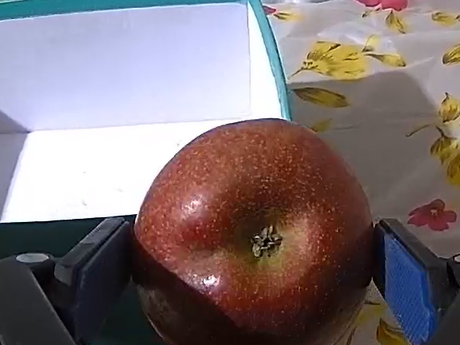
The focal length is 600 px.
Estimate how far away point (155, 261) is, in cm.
12.0
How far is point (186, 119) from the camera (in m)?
0.438
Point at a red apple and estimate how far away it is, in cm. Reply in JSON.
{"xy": [251, 257], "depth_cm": 11.6}
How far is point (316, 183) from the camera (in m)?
0.123
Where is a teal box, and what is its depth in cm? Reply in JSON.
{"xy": [61, 102], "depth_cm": 42.1}
